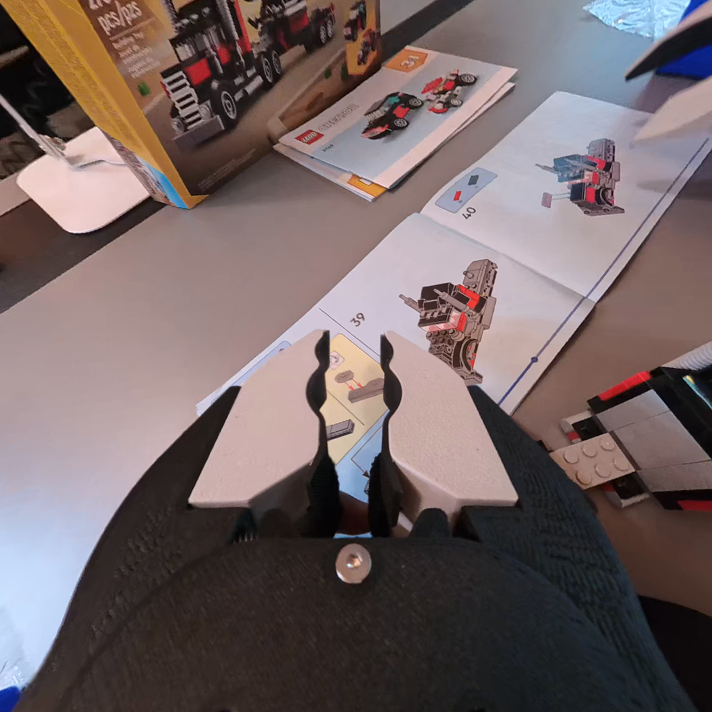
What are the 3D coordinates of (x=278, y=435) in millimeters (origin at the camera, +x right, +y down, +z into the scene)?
(-20, 20, 77)

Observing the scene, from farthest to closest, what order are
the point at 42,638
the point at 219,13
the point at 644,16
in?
the point at 644,16 → the point at 219,13 → the point at 42,638

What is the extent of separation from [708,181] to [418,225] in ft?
0.63

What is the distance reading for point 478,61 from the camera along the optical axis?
11.73 inches

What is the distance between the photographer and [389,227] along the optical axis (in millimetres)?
218

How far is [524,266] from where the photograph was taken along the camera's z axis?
0.614ft

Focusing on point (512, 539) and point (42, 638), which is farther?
point (42, 638)

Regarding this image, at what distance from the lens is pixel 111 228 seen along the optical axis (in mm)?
255

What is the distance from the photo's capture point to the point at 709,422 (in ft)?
0.30

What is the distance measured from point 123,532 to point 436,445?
6.7 centimetres

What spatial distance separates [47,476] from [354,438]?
0.549 feet

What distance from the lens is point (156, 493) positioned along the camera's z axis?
0.06m

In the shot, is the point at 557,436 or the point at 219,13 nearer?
the point at 557,436

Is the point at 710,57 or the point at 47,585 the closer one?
the point at 47,585

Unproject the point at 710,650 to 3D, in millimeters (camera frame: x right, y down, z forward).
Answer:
(112, 93, 95)

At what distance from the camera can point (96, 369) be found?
0.19 metres

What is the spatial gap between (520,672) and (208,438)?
0.238 ft

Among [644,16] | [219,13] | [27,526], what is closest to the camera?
[27,526]

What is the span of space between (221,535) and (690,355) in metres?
0.15

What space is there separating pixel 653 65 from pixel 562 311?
186 millimetres

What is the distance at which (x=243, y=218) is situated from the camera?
0.788 ft

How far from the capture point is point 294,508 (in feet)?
0.23

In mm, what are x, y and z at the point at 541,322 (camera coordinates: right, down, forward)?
(104, -19, 169)
